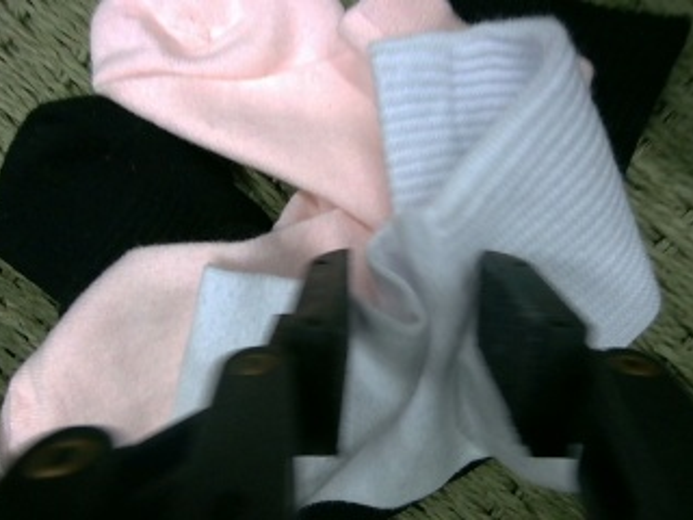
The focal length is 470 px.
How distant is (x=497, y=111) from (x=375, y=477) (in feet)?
0.287

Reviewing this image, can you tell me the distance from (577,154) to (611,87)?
0.055 m

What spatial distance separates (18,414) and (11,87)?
0.107m

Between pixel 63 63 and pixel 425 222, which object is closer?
pixel 425 222

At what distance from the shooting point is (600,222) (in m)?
0.087

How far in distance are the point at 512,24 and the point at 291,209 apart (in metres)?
0.071

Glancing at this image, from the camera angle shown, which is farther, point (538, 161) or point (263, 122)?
point (263, 122)

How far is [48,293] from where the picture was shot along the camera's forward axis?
0.159 metres

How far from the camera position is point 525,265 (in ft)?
0.282

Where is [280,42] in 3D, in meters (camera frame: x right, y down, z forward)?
(-0.019, -0.063, 0.137)

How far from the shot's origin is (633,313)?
0.093m

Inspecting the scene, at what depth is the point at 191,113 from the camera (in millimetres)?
137

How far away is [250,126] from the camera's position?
0.134 meters

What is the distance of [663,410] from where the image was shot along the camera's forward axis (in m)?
0.058

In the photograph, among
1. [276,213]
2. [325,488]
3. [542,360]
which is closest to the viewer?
[542,360]

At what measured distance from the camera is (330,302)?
7.8cm

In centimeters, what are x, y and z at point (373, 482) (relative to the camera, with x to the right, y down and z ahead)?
(0.7, 5.4, 11.4)

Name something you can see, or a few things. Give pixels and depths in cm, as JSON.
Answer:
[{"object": "soft white ribbed cloth", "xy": [501, 183], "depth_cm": 8.4}]
